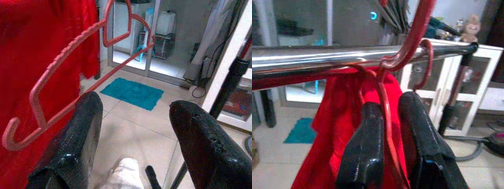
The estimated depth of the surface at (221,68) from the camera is 95 cm.
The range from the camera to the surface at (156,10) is 131 cm.
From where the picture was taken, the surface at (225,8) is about 108 cm away.
